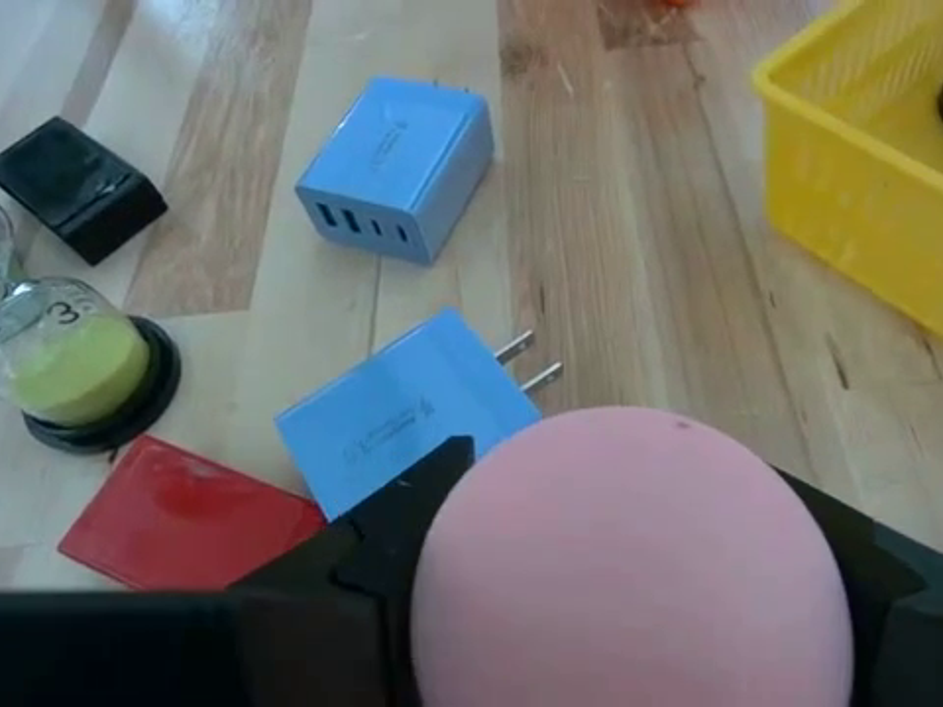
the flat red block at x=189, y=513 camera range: 15.9 centimetres
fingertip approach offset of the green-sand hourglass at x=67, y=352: 6.5 centimetres
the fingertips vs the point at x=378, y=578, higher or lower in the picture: higher
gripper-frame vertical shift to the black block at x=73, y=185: 3.4 centimetres up
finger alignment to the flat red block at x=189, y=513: 9.6 centimetres left, 3.7 centimetres down
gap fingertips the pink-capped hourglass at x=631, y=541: 4.6 centimetres
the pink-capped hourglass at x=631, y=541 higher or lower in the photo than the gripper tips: lower
